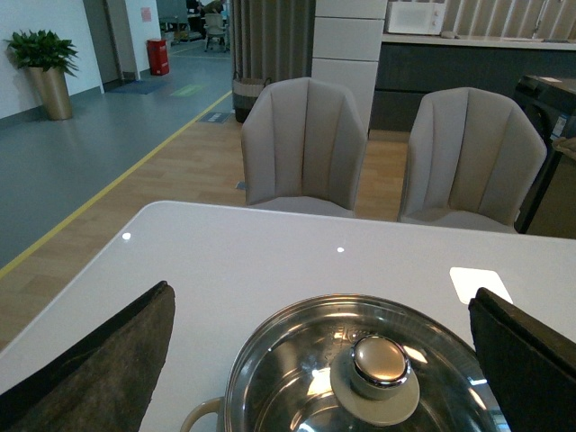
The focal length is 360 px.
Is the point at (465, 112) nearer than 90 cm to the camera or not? no
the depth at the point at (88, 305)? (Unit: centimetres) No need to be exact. 58 cm or so.
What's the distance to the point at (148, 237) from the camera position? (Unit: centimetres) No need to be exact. 75 cm, roughly.
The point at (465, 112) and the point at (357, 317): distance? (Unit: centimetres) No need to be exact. Around 117 cm.
